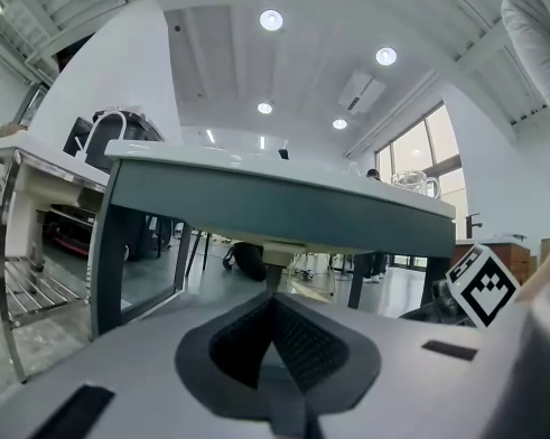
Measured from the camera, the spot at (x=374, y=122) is 504.6 centimetres away.
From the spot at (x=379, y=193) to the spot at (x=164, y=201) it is 30.8 centimetres.
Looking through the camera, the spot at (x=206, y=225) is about 21.5 centimetres away.
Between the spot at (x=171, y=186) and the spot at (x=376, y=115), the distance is 707.7 centimetres.
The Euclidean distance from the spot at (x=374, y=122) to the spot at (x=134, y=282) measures 722.4 centimetres.
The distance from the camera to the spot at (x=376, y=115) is 492.3 centimetres.
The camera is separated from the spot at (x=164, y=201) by 20.6 centimetres.
